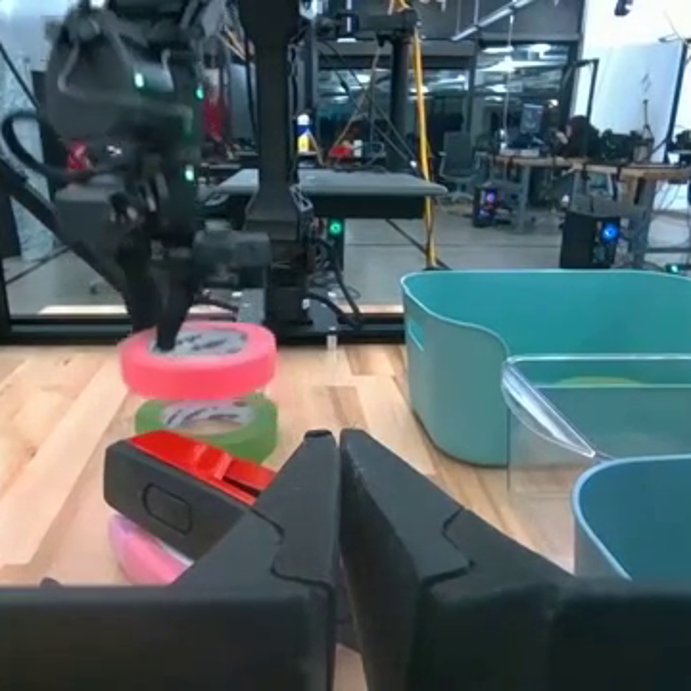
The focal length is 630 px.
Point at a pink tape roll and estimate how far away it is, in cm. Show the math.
Location: (219, 365)
Edges: (119, 359), (275, 359)
Size in the image = 275 - 119 = 156 px
True size ≈ 11.3 cm
Depth = focal length · true size / size in the image = 630 · 11.3 / 156 = 45.6 cm
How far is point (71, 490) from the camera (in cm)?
46.3
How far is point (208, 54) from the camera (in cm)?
45.6
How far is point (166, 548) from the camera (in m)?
0.339
